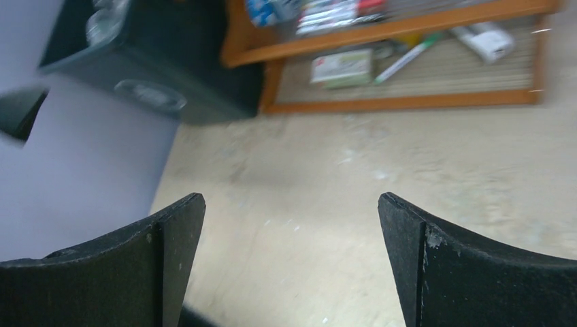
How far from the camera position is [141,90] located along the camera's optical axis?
586 millimetres

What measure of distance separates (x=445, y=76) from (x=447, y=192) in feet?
0.646

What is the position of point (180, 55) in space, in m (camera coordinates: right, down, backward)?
(-0.192, -0.189, -0.495)

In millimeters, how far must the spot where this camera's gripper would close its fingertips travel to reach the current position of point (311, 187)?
425

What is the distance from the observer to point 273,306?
0.544m

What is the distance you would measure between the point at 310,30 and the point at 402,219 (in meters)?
0.412

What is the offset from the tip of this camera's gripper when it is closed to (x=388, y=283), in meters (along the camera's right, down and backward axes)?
(0.147, 0.163, -0.303)

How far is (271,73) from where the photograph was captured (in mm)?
681

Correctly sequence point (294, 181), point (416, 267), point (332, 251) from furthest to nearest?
point (294, 181) → point (332, 251) → point (416, 267)

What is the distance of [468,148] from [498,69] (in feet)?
0.435

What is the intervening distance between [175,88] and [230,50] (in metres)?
0.128

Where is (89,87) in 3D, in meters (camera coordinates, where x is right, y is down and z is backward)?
(-0.486, -0.190, -0.690)

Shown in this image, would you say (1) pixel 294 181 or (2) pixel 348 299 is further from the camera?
(1) pixel 294 181

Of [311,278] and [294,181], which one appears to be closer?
[311,278]

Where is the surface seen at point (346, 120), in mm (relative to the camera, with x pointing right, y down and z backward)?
(103, -90, -572)

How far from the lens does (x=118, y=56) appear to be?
453 millimetres

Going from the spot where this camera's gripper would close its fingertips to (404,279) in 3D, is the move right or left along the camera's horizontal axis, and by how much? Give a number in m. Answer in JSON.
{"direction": "right", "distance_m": 0.046}

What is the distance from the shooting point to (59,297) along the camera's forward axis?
0.191 ft

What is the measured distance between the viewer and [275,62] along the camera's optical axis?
687 millimetres

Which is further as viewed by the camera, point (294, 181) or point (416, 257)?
point (294, 181)

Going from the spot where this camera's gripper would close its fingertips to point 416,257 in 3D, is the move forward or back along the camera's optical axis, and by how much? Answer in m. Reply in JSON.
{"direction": "back", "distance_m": 0.044}

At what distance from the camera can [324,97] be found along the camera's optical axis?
2.001 ft

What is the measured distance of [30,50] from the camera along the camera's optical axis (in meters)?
0.597

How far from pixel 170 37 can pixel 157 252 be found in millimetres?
472

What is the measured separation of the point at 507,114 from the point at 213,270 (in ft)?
2.027

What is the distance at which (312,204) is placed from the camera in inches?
22.09

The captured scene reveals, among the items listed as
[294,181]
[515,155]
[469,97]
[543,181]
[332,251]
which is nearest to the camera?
[543,181]
